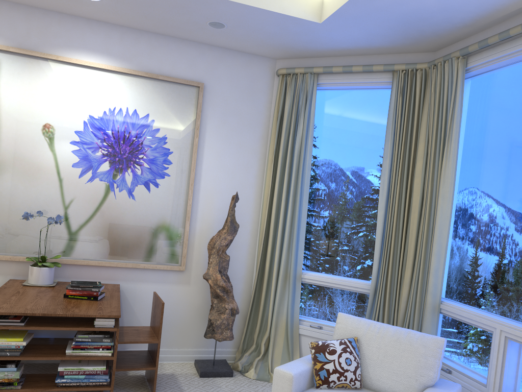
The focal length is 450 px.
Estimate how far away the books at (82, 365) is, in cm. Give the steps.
Edges: (58, 365), (106, 365)
Actual size ≈ 27.6 cm
Size in pixels = 106 − 58 = 48 px
Depth = focal length × actual size / size in pixels = 450 × 27.6 / 48 = 258.8 cm
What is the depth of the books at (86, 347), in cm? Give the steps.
Edges: (66, 347), (113, 352)
Actual size ≈ 26.9 cm
Size in pixels = √((113 − 66)² + (352 − 347)²) = 47 px
Depth = focal length × actual size / size in pixels = 450 × 26.9 / 47 = 257.6 cm
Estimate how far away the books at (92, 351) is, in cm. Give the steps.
Edges: (65, 349), (113, 352)
Actual size ≈ 27.4 cm
Size in pixels = √((113 − 65)² + (352 − 349)²) = 48 px
Depth = focal length × actual size / size in pixels = 450 × 27.4 / 48 = 256.9 cm
